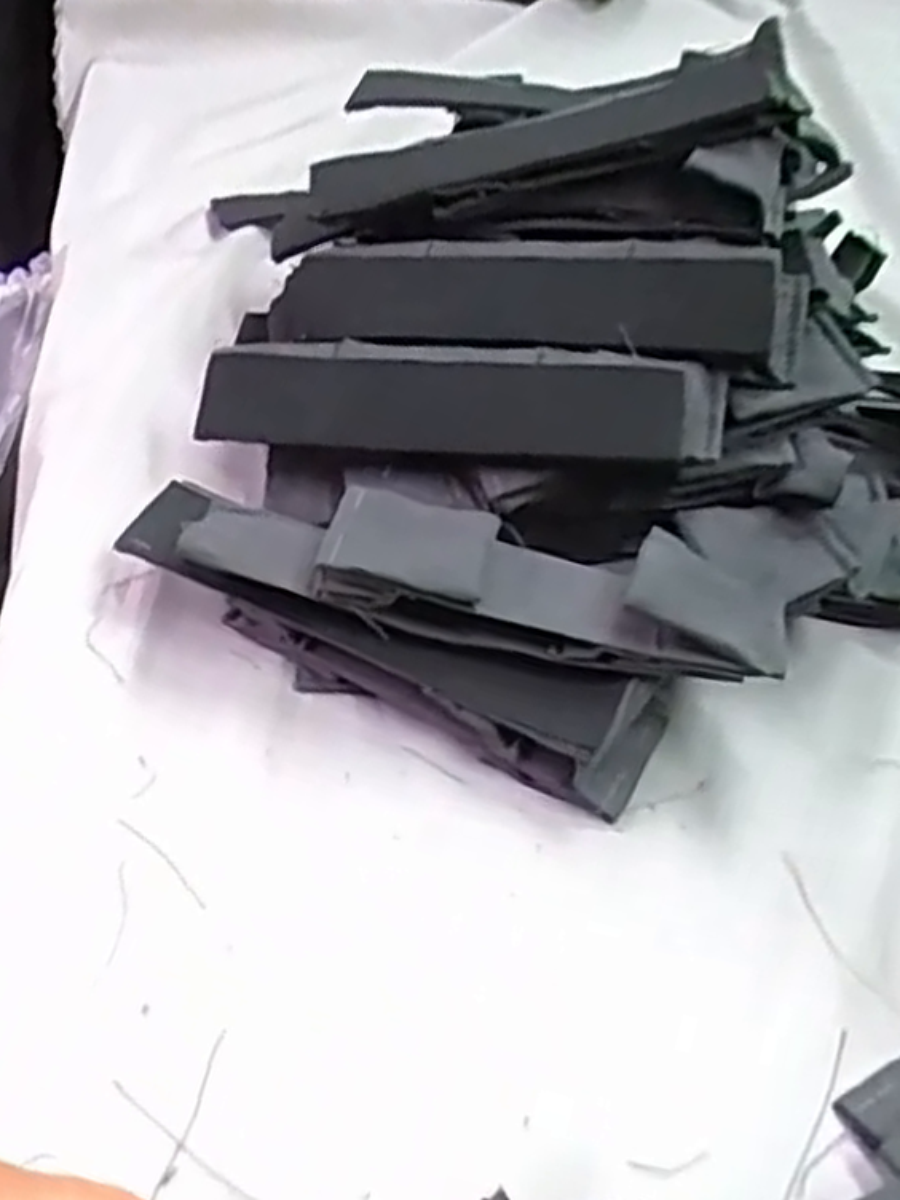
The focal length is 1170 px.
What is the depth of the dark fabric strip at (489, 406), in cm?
45.2
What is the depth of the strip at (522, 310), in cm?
46.0
